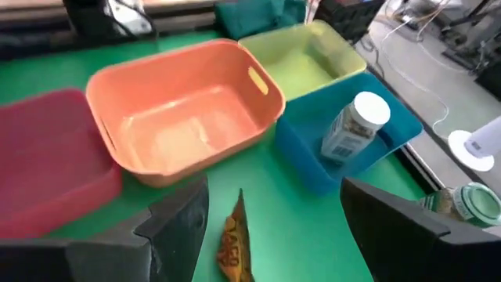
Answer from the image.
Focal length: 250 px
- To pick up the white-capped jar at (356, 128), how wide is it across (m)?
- 0.051 meters.
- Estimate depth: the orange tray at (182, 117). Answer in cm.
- 36.2 centimeters.
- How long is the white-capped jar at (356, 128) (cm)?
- 10.1 centimeters.
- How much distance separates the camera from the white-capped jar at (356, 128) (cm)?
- 29.6 centimeters.
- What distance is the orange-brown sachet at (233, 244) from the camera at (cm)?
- 21.9 centimeters.
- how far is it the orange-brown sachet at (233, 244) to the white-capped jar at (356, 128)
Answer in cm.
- 19.0 centimeters.
